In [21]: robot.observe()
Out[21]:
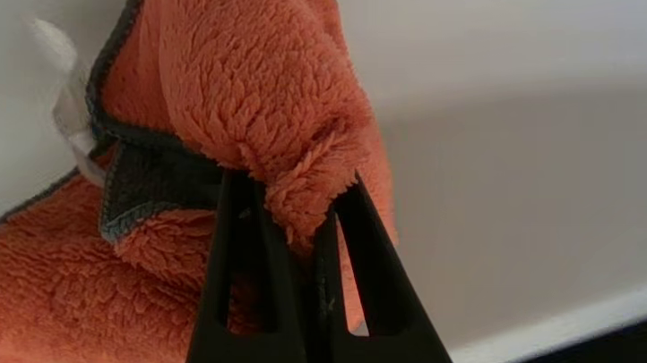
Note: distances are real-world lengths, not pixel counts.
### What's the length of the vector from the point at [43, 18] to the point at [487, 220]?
7.9 inches

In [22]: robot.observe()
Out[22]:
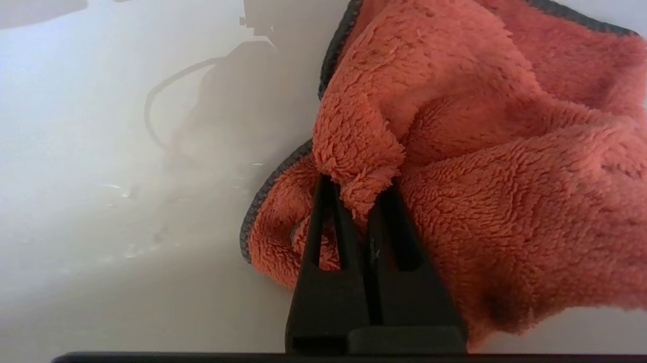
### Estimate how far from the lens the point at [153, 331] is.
5.4 inches

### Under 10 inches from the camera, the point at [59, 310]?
yes

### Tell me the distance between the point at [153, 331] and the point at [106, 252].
1.8 inches

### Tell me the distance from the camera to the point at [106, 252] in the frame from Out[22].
5.9 inches

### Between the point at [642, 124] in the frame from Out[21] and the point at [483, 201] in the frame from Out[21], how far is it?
3.5 inches

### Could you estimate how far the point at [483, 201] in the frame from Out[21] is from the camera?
10.4 inches

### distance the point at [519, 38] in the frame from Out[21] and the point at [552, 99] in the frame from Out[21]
1.3 inches

